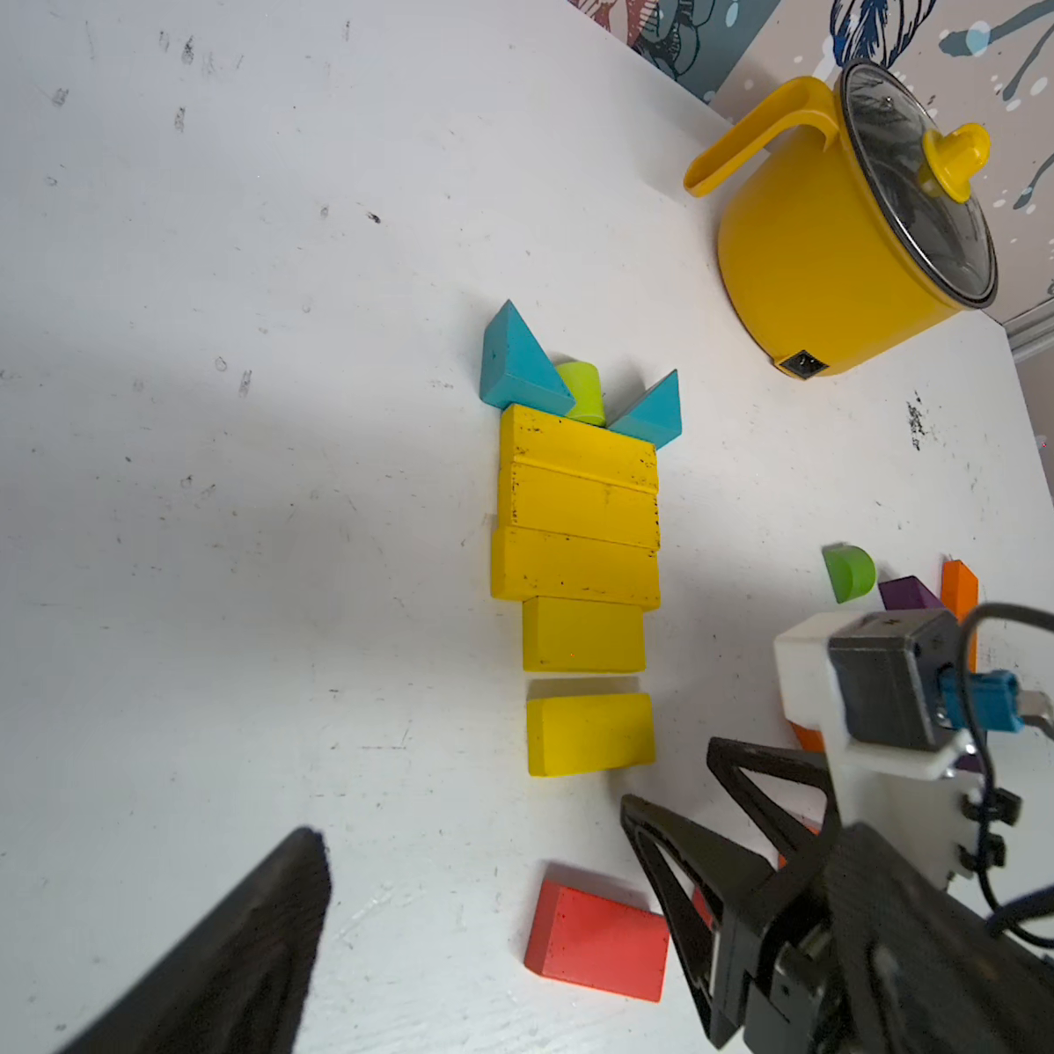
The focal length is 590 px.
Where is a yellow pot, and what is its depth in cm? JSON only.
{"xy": [854, 239], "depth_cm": 36.3}
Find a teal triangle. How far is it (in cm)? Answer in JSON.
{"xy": [648, 420], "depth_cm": 32.0}
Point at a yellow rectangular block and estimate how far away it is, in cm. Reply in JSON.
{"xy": [543, 562], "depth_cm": 27.6}
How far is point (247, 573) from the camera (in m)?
0.222
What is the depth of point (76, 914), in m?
0.172
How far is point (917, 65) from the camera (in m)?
0.528
